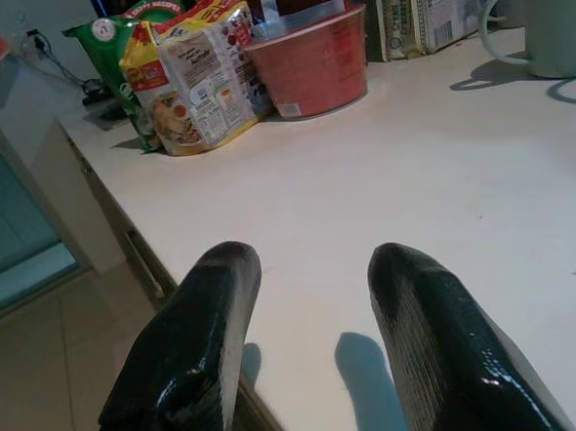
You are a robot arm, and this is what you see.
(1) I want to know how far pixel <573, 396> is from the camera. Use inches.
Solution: approx. 4.3 inches
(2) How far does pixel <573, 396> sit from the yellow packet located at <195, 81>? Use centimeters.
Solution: approx. 40.0 centimeters
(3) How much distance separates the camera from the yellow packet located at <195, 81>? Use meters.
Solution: approx. 0.415 meters
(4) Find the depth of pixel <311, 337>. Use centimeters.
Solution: approx. 15.7 centimeters
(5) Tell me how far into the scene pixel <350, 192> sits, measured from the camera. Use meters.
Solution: approx. 0.254 meters
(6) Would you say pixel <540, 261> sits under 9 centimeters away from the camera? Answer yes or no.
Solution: no
